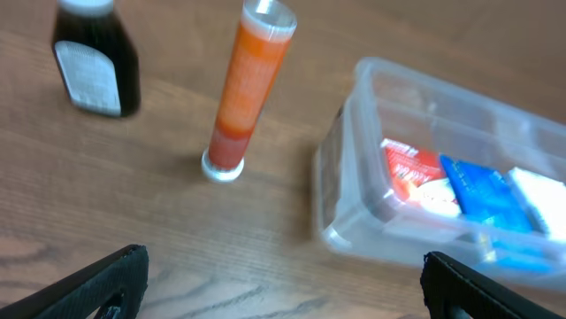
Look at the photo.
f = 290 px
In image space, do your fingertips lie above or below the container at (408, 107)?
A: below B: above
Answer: A
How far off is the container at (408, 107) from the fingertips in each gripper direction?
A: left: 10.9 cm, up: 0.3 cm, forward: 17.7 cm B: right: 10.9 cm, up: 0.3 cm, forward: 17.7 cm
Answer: B
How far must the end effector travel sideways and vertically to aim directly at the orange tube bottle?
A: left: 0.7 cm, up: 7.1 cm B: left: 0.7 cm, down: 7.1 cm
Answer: A
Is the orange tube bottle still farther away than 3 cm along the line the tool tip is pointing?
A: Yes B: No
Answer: A
